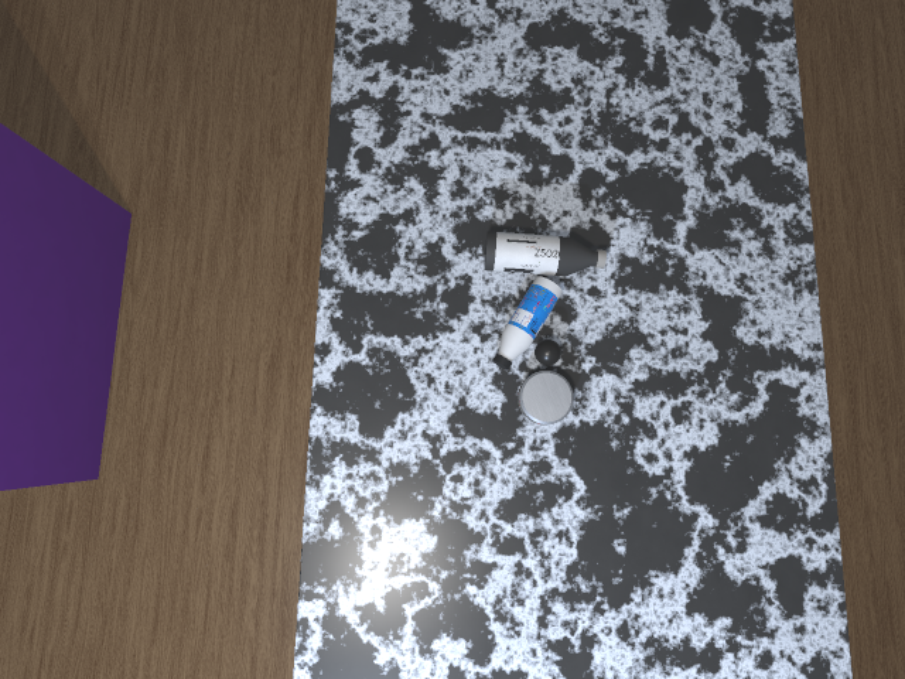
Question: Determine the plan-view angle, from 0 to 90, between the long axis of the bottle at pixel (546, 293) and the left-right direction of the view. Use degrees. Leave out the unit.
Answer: 58

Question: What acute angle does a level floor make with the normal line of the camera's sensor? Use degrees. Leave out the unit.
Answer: 80

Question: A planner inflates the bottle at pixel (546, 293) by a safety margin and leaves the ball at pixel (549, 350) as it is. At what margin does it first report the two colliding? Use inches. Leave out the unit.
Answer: 0.3

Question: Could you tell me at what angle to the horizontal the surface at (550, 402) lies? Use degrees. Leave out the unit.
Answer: 0

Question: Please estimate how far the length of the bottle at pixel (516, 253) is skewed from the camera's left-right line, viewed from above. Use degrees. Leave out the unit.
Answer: 4

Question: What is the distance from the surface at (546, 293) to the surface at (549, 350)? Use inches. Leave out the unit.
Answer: 3.6

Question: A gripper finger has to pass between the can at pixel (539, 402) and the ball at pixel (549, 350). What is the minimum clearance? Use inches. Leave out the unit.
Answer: 0.4

